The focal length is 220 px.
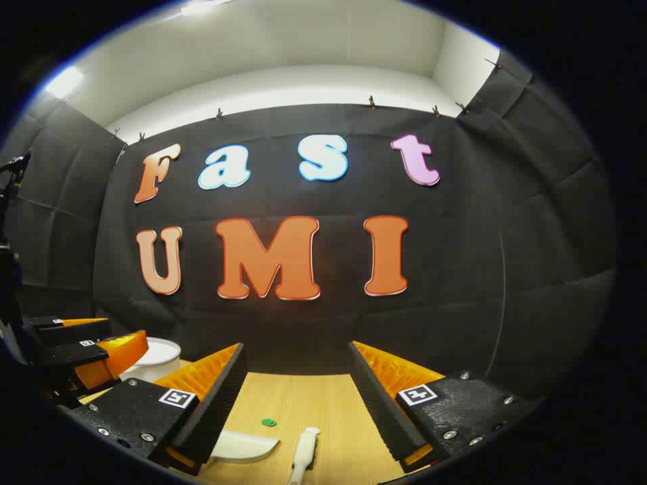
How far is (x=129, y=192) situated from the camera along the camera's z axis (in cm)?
59.7

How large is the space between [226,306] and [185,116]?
99.6cm

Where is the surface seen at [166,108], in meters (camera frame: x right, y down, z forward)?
(-0.807, -0.858, 0.713)

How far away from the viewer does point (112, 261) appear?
520mm

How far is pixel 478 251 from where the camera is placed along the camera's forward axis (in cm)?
58.5

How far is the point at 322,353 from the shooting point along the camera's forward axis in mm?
549

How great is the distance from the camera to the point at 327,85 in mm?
787

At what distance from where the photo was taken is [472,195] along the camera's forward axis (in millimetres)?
624

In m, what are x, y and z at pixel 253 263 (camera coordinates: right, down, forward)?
(-0.189, 0.064, 0.562)

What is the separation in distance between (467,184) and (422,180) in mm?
199

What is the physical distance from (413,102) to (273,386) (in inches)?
53.99

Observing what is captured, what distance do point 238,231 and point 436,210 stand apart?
0.603 m

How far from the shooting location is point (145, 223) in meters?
0.590

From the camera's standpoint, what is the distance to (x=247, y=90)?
0.782 meters
